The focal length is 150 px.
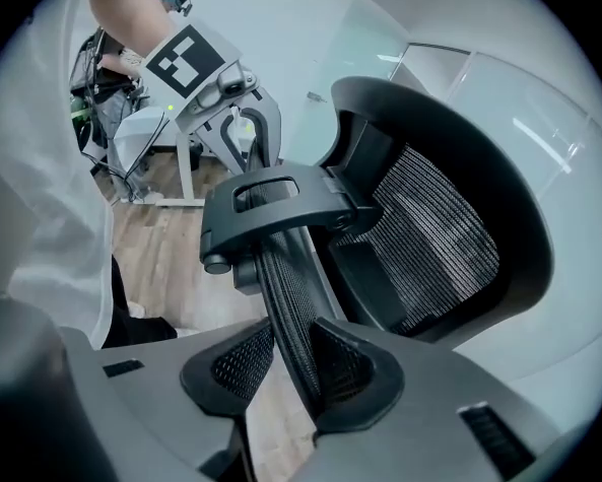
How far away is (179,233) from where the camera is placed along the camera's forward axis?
2.915 feet

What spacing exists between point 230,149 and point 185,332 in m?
0.875

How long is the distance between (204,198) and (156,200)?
40.2cm

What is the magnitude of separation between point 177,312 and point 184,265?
28.7 cm

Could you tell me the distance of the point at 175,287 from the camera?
701 millimetres

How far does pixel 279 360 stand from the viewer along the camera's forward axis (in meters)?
0.699

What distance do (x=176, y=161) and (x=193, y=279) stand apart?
147.5 centimetres

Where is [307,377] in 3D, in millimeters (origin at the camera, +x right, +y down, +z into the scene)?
(5, 88, 79)

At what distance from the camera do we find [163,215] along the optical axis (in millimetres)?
912

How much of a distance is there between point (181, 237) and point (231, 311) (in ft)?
2.007

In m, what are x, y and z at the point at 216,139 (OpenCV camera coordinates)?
(-0.103, -0.126, 0.154)

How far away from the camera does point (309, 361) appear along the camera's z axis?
3.41 inches

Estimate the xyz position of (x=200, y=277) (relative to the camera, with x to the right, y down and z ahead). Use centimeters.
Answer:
(-59.7, 21.9, 79.6)

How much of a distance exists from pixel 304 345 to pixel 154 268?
42.55 inches

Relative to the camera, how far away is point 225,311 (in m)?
0.753

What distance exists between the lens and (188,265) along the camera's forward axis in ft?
2.638

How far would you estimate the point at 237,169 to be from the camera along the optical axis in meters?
0.187

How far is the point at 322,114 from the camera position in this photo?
1502 millimetres
